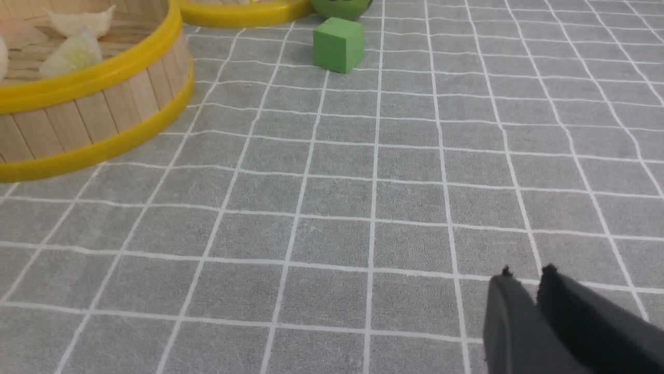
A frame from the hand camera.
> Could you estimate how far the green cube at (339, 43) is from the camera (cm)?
approx. 42.3 cm
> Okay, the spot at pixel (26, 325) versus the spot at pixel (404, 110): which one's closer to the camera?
the spot at pixel (26, 325)
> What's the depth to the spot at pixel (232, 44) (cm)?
approx. 48.3 cm
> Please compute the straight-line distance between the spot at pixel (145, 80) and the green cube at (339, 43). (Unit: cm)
approx. 17.2 cm
